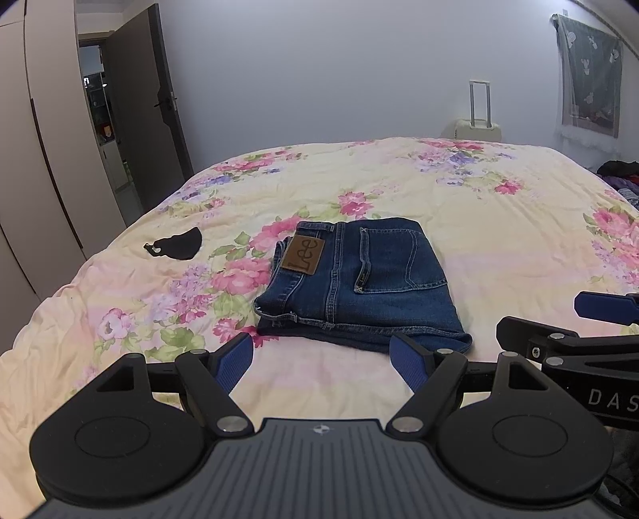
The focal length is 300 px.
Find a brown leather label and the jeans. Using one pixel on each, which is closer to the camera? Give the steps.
Brown leather label: pixel (302, 253), depth: about 45.5 cm
Jeans: pixel (378, 282), depth: about 40.2 cm
Compare the depths: 40.2 < 45.5
Closer to the camera: jeans
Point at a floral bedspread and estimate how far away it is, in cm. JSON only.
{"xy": [522, 229], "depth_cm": 50.4}
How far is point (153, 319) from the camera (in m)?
0.425
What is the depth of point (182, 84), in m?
2.035
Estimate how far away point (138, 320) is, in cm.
42.0
